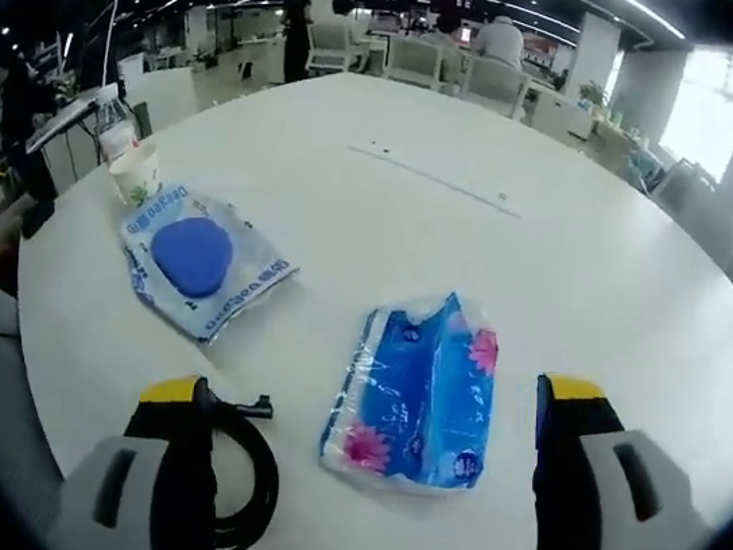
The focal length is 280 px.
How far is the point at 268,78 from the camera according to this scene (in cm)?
343.1

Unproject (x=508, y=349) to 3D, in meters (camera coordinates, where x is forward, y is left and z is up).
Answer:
(0.219, -0.122, -0.066)

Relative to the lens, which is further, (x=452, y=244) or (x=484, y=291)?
(x=452, y=244)

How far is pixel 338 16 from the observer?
1967mm

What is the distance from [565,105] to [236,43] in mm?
5476

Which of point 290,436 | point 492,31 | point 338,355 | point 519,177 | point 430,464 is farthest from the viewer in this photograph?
point 492,31

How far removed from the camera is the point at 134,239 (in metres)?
0.23

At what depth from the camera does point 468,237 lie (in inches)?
12.14

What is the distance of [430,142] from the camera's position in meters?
0.48

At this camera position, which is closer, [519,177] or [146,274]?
[146,274]

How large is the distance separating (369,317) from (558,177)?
0.53 m

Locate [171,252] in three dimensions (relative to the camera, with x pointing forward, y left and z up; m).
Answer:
(0.233, 0.192, 0.019)

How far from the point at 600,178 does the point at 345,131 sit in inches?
26.43

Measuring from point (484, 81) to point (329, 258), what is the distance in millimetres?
2136

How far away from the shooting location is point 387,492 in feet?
0.47

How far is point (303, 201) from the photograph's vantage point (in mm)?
323

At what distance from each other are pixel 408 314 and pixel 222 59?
605.3 centimetres

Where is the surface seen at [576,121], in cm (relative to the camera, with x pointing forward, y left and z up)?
(195.9, -209.4, 149.1)

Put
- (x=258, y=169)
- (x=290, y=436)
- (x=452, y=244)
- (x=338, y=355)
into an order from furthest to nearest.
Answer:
1. (x=258, y=169)
2. (x=452, y=244)
3. (x=338, y=355)
4. (x=290, y=436)

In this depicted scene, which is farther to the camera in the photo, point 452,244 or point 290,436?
point 452,244

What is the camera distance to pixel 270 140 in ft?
1.42

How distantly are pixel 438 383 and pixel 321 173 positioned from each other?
311 millimetres

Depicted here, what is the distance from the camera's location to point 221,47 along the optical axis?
357.5 cm
